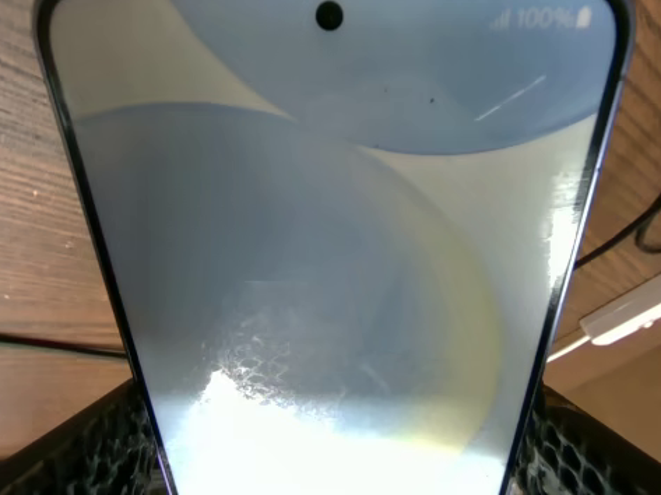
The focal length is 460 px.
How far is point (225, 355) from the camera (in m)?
0.080
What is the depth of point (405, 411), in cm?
8.5
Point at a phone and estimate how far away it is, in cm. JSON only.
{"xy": [337, 143], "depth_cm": 6.2}
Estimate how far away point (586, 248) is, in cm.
32.5
